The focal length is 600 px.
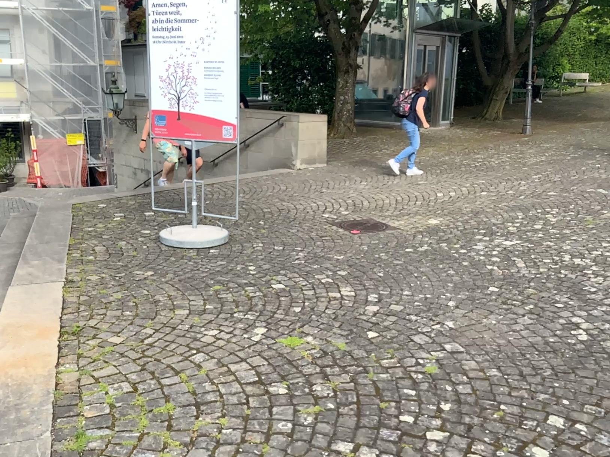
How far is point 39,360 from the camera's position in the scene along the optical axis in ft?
10.2

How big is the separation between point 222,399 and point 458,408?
42.5 inches

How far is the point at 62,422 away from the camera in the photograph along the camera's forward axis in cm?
253

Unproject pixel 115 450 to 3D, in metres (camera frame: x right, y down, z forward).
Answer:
(-0.74, 0.87, 2.34)

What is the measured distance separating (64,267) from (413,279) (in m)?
2.73

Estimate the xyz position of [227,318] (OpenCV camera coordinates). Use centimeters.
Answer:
(-48, 56, 370)

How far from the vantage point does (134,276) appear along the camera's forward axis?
4.52m

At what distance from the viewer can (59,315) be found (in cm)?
368

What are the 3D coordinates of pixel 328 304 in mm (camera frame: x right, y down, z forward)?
(161, 510, 3999)

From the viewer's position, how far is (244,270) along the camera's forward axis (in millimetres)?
4677

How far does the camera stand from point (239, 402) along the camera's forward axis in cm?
273

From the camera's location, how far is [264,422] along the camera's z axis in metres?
2.57

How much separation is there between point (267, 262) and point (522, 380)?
2429 mm

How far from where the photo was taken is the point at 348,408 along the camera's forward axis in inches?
106

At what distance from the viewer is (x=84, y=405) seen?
105 inches
